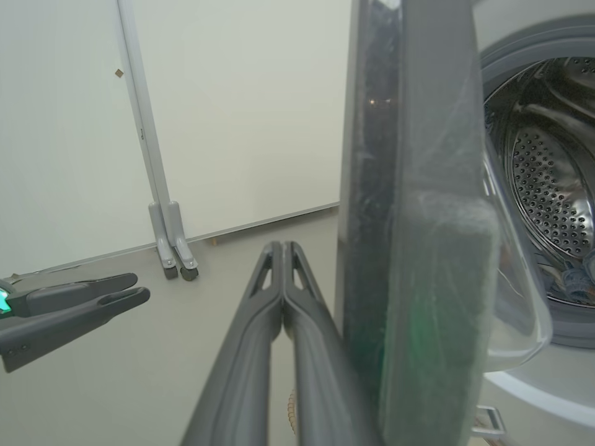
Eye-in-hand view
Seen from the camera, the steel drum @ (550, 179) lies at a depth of 49.4 centimetres.
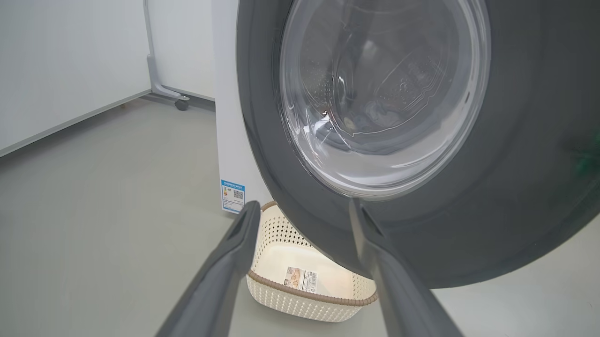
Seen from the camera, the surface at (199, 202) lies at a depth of 67.5 centimetres.
